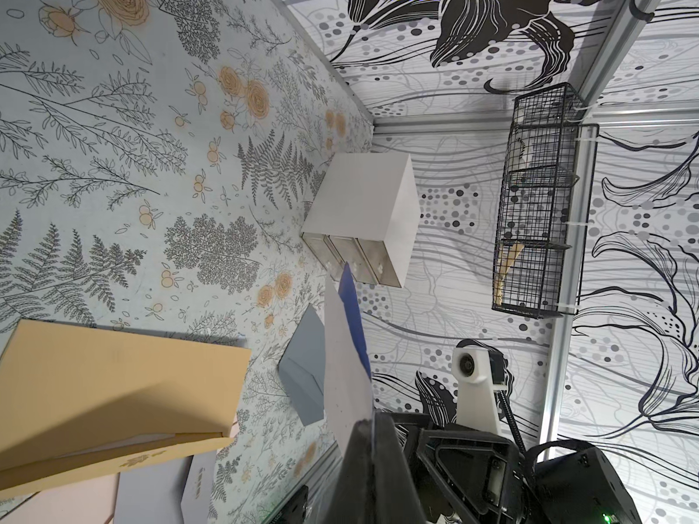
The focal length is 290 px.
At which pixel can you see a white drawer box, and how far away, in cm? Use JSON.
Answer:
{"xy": [365, 199], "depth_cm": 47.1}

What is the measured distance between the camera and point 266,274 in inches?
16.80

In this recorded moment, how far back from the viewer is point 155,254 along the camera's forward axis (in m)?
0.29

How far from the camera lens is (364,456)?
7.2 cm

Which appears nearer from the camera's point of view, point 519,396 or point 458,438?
point 458,438

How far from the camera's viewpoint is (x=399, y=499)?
0.06 m

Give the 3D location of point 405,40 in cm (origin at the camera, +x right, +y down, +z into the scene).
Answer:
(9.0, -32.9, 46.4)

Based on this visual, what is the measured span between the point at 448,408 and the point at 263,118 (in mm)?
668

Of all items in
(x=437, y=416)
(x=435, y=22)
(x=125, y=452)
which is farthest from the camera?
(x=437, y=416)

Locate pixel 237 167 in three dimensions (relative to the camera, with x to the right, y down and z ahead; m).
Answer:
(-0.132, -0.105, 0.361)

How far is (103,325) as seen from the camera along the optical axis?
26.1cm

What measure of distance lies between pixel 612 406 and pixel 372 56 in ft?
2.50

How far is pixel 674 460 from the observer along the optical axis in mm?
497

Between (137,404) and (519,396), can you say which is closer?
(137,404)

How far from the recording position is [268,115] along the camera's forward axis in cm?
39.5

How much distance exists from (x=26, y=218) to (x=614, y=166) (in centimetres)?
82.2

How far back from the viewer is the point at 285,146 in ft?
1.42

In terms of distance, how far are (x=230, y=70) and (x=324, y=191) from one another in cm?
21.5
